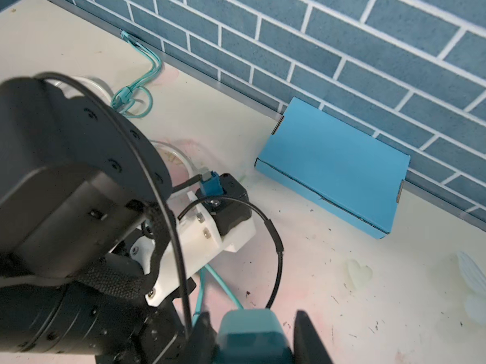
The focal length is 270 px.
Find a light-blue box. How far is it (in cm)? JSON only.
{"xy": [326, 160], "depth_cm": 39.7}
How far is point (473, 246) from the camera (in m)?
0.399
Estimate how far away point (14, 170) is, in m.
0.082
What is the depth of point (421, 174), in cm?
42.7
